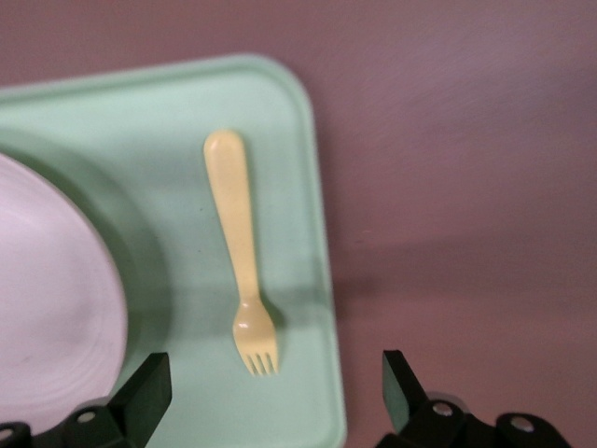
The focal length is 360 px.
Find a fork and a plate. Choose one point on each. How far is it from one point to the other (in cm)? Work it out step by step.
Fork: at (241, 253), depth ≈ 21.8 cm
Plate: at (47, 299), depth ≈ 23.1 cm
Difference in the image plane ≈ 13.2 cm
Depth difference = 23.1 - 21.8 = 1.3 cm
Straight-line distance = √(difference in the image plane² + depth difference²) = √(13.2² + 1.3²) = 13.3 cm
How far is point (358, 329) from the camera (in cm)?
24.1
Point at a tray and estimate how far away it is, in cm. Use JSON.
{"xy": [298, 140], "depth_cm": 20.4}
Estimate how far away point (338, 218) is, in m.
0.22
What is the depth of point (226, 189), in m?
0.20
